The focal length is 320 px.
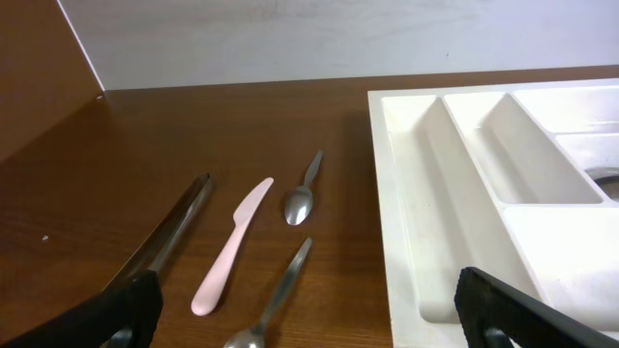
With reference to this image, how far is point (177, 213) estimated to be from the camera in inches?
13.26

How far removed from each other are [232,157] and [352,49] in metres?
0.303

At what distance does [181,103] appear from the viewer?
57.6 centimetres

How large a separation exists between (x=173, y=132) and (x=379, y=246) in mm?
371

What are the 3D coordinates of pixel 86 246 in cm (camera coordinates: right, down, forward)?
(-23.2, 7.5, 32.3)

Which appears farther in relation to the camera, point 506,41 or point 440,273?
point 506,41

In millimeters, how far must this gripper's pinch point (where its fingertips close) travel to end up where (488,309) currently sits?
49

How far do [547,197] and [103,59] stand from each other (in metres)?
0.761

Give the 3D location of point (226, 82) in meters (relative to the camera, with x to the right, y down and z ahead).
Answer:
(-0.166, -0.184, 0.626)

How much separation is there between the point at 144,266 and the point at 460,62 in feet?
1.884

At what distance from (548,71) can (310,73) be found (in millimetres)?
412

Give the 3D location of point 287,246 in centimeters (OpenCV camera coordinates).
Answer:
(-2.1, 6.8, 29.8)

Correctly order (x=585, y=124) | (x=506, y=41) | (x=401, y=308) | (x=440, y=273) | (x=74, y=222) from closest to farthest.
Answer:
1. (x=401, y=308)
2. (x=440, y=273)
3. (x=74, y=222)
4. (x=585, y=124)
5. (x=506, y=41)

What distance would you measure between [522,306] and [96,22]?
2.441 feet

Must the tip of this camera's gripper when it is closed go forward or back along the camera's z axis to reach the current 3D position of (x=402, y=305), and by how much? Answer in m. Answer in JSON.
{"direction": "forward", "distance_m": 0.094}

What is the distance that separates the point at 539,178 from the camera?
31.4 centimetres

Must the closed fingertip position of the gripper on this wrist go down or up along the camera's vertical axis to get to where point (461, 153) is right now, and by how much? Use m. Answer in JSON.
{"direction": "up", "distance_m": 0.055}

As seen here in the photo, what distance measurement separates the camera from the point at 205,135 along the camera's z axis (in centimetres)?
47.6

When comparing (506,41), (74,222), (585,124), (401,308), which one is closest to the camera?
(401,308)

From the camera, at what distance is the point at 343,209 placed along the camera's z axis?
0.329 metres

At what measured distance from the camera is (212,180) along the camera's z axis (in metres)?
0.391

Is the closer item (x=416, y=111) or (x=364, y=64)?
(x=416, y=111)

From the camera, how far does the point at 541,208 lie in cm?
24.2

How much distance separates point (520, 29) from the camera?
1.679ft

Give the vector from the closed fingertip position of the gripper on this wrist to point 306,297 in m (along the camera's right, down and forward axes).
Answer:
(-0.002, 0.066, 0.161)

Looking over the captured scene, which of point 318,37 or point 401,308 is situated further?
point 318,37

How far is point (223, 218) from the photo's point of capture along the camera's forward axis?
335mm
